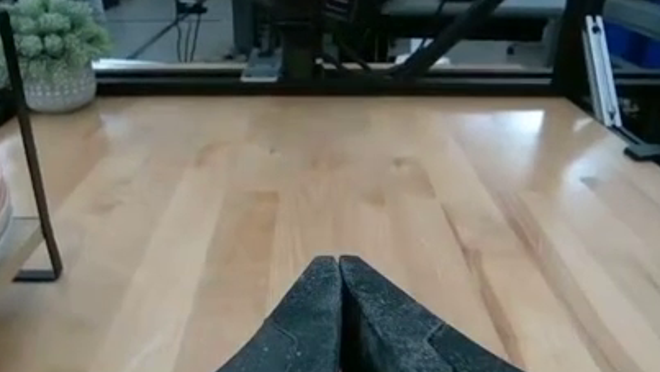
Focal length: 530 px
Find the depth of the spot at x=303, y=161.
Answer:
The camera is 52.7 centimeters from the spot at x=303, y=161.
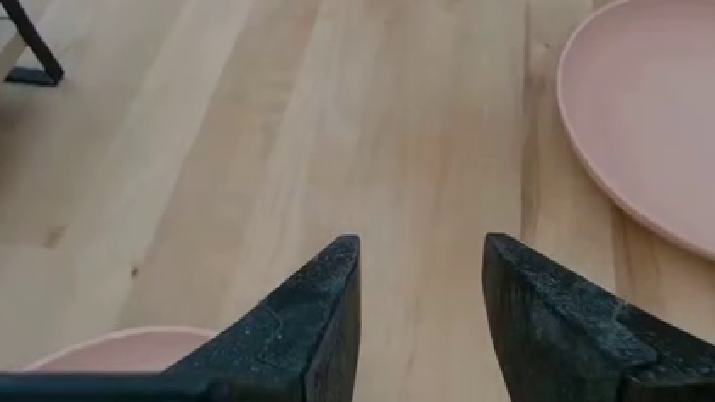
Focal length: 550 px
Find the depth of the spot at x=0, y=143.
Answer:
The camera is 31.6 centimeters from the spot at x=0, y=143.
